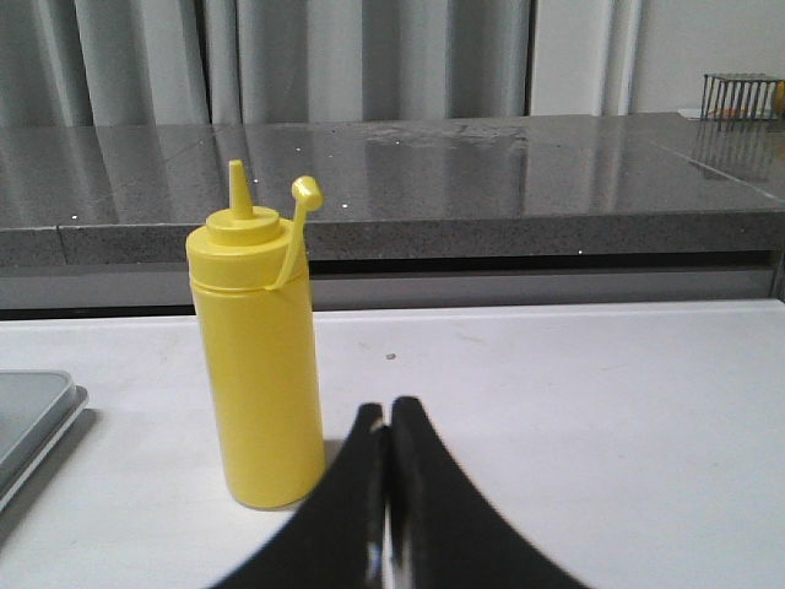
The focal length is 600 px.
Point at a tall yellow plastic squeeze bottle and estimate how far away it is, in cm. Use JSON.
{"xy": [247, 254], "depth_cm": 29.2}
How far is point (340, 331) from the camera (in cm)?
56.6
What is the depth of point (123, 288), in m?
0.598
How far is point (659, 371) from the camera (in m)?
0.487
